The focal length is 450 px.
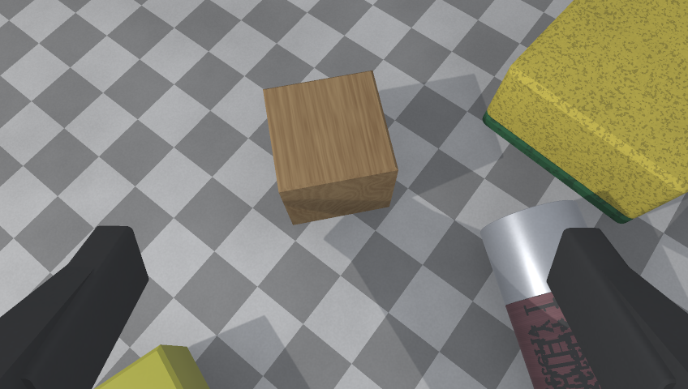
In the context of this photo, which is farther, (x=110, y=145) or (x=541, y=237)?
(x=110, y=145)

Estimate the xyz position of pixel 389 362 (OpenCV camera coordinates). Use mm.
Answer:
(16, 59, 156)

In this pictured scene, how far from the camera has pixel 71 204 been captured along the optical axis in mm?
178

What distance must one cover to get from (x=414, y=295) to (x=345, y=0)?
0.139 metres

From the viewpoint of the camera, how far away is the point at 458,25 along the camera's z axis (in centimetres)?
20.6

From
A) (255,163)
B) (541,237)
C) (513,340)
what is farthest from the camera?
(255,163)

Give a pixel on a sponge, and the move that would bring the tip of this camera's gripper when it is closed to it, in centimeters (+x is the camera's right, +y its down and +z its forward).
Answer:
[604, 103], offset (8.5, -4.6, 3.3)

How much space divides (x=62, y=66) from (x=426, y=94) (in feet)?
0.532

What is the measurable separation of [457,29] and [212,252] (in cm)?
14.5

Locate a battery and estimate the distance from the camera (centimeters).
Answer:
[530, 296], 13.7 centimeters

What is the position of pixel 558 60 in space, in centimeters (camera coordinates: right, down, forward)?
(7.4, -4.6, 15.4)

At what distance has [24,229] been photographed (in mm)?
175

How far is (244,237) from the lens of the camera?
17.3 centimetres

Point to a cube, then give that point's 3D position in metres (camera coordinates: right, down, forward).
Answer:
(330, 147), at (-0.004, -0.015, 0.143)

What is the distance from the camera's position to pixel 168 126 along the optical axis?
0.623ft

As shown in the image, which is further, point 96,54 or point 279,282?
point 96,54

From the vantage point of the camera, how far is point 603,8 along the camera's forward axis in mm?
161

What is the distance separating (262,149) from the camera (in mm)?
185

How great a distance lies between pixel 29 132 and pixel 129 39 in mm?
59

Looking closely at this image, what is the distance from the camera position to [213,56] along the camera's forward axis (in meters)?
0.202
